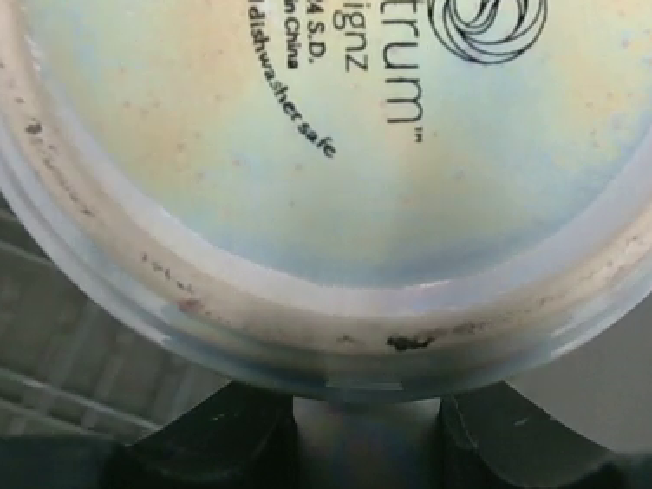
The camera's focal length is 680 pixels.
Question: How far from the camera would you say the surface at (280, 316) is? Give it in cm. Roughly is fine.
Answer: 6 cm

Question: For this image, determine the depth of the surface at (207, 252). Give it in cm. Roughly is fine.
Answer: 6 cm

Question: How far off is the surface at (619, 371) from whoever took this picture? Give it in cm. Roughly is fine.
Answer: 42 cm

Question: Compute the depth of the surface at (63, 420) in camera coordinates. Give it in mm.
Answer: 335 mm

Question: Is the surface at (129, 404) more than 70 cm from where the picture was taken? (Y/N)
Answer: N

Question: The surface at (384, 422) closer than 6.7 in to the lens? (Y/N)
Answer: Y

